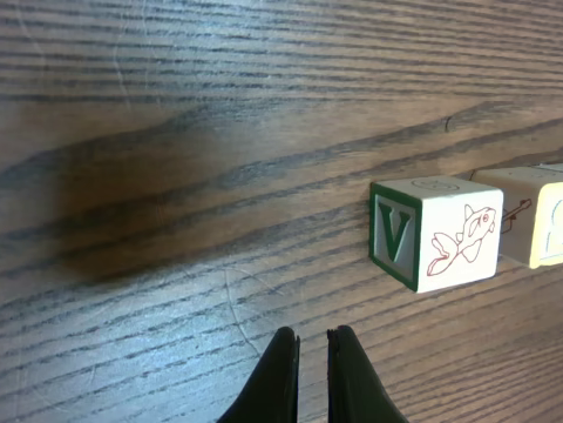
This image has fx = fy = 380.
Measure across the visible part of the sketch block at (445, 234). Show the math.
True size ≈ 4.1 cm
Opposite edges: (370, 234), (499, 234)
Apparent size = 499 − 370 = 129 px
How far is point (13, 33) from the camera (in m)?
0.090
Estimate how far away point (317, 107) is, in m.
0.121
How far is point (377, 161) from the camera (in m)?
0.133
